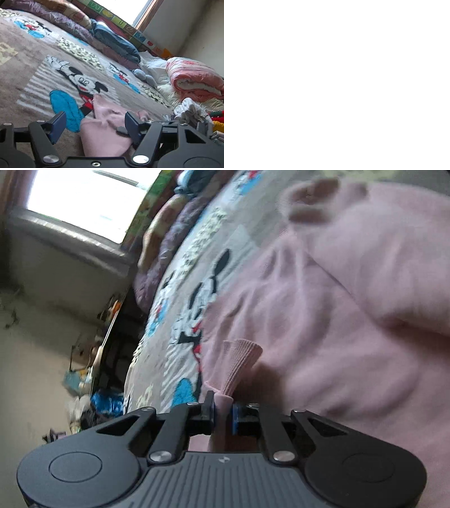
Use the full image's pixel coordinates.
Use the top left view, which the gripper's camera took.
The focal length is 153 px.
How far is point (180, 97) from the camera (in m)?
1.071
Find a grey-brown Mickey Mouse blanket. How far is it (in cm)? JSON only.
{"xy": [18, 74], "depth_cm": 30.8}
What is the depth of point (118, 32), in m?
1.630
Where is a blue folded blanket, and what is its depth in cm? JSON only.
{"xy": [114, 42], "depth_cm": 136.5}
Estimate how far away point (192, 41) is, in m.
1.872
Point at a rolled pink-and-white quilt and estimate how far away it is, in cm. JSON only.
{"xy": [195, 79], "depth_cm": 103.1}
